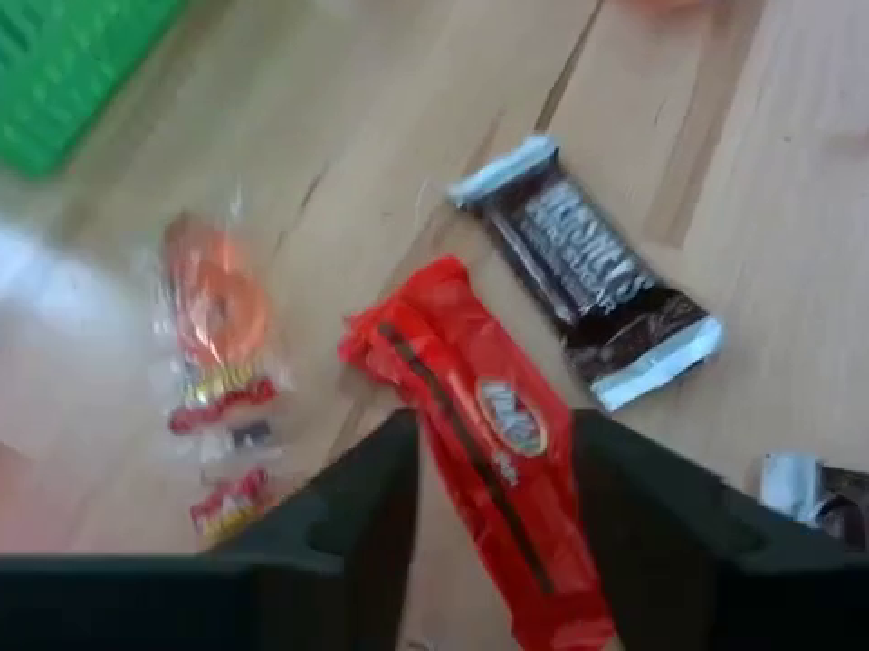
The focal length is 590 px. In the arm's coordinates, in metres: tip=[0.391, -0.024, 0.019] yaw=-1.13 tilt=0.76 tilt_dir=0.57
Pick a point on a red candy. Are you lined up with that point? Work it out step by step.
Red candy: pixel (484, 460)
Going straight down, the gripper lands at: (499, 441)
Gap right in the picture ≈ -0.003 m
Gap up in the picture ≈ -0.004 m
Picture right, in the arm's axes = (cos(yaw), sin(yaw)) = (cos(-1.13), sin(-1.13)) = (0.427, -0.904)
Picture up, in the arm's axes = (-sin(yaw), cos(yaw)) = (0.904, 0.427)
Move = gap right · picture right + gap up · picture up = -0.003 · (0.427, -0.904) + (-0.004) · (0.904, 0.427) = (-0.005, 0.001) m
New position = tip + move = (0.391, -0.024) + (-0.005, 0.001) = (0.386, -0.023) m
Distance to move = √((-0.005)² + 0.001²) = 0.005 m
Lined up (within 0.02 m)? 0.005 < 0.02, so yes
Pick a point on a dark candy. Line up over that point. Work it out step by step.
Dark candy: pixel (587, 272)
Going straight down, the gripper lands at: (499, 441)
Gap right in the picture ≈ 0.022 m
Gap up in the picture ≈ 0.042 m
Picture right, in the arm's axes = (cos(yaw), sin(yaw)) = (cos(-1.13), sin(-1.13)) = (0.427, -0.904)
Picture up, in the arm's axes = (-sin(yaw), cos(yaw)) = (0.904, 0.427)
Move = gap right · picture right + gap up · picture up = 0.022 · (0.427, -0.904) + 0.042 · (0.904, 0.427) = (0.047, -0.002) m
New position = tip + move = (0.391, -0.024) + (0.047, -0.002) = (0.438, -0.026) m
Distance to move = √(0.047² + (-0.002)²) = 0.047 m
Lined up before the move (within 0.02 m)? 0.047 ≥ 0.02, so no
